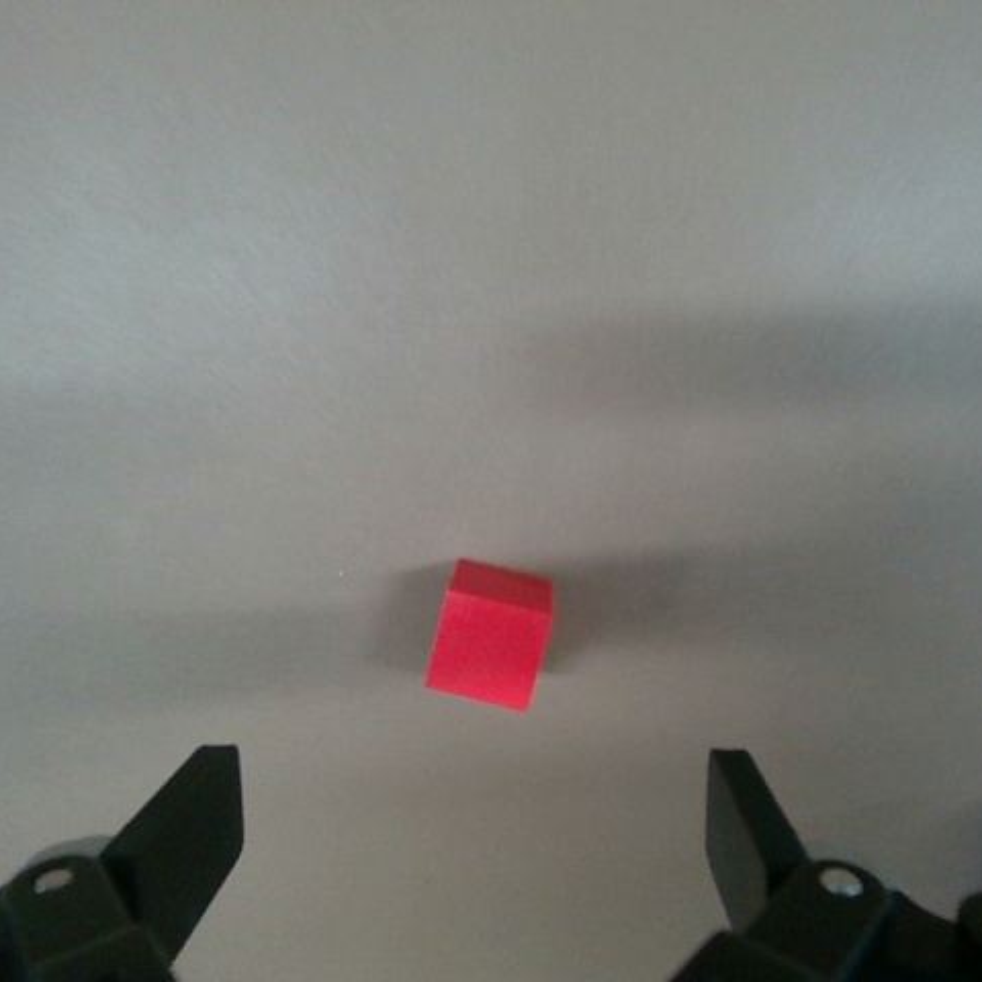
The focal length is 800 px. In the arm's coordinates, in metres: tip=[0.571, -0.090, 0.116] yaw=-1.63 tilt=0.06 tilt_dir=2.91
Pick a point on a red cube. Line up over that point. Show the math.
Red cube: pixel (494, 629)
Where the gripper would land: (496, 650)
Error right in the picture ~ 0.000 m
Error up in the picture ~ 0.007 m
Picture right, in the arm's axes = (cos(yaw), sin(yaw)) = (cos(-1.63), sin(-1.63)) = (-0.059, -0.998)
Picture up, in the arm's axes = (-sin(yaw), cos(yaw)) = (0.998, -0.059)
Move = error right * picture right + error up * picture up = 0.000 * (-0.059, -0.998) + 0.007 * (0.998, -0.059) = (0.007, 0.000) m
Goal = tip + move = (0.571, -0.090) + (0.007, 0.000) = (0.578, -0.090) m
Length of the move = sqrt(0.007**2 + 0.000**2) = 0.007 m
Lined up already (within 0.02 m)? 0.007 < 0.02, so yes
